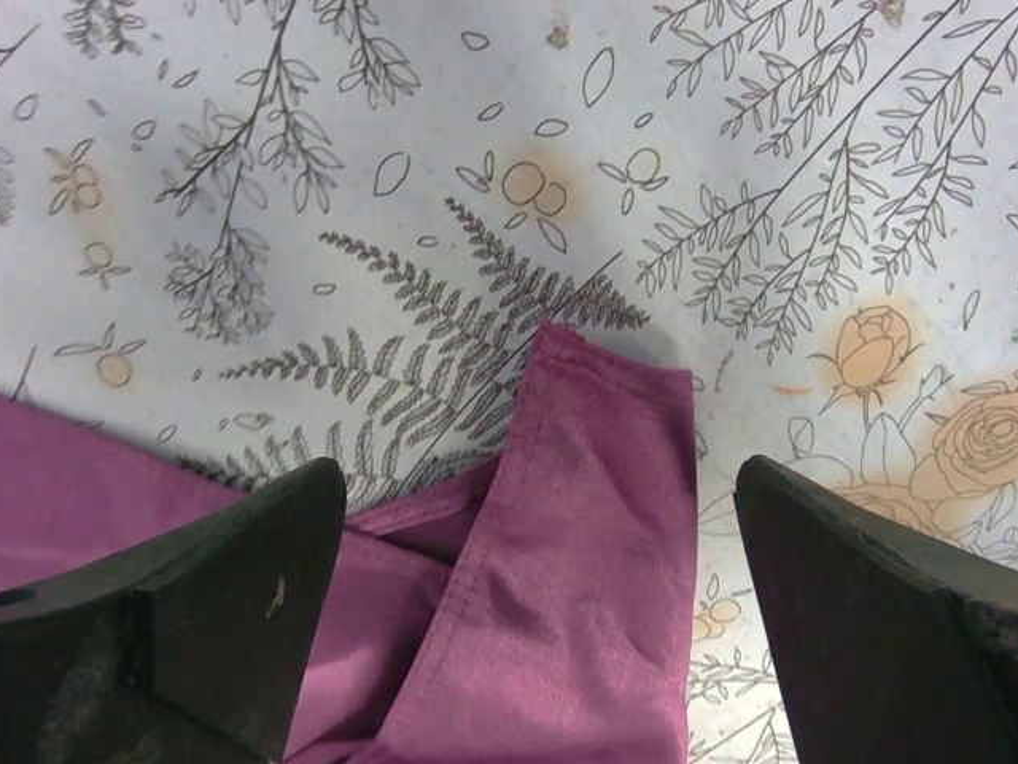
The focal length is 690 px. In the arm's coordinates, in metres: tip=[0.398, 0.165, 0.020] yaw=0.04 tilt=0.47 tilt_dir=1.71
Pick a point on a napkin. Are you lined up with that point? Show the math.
Napkin: pixel (579, 557)
Going straight down, the gripper lands at: (542, 460)
Error right in the image ~ 0.009 m
Error up in the image ~ -0.026 m
Image right, in the arm's axes = (cos(yaw), sin(yaw)) = (cos(0.04), sin(0.04)) = (0.999, 0.040)
Image up, in the arm's axes = (-sin(yaw), cos(yaw)) = (-0.040, 0.999)
Move = error right * image right + error up * image up = 0.009 * (0.999, 0.040) + (-0.026) * (-0.040, 0.999) = (0.010, -0.026) m
Goal = tip + move = (0.398, 0.165) + (0.010, -0.026) = (0.408, 0.139) m
Length of the move = sqrt(0.010**2 + (-0.026)**2) = 0.028 m
Lined up (within 0.02 m)? 0.028 >= 0.02, so no
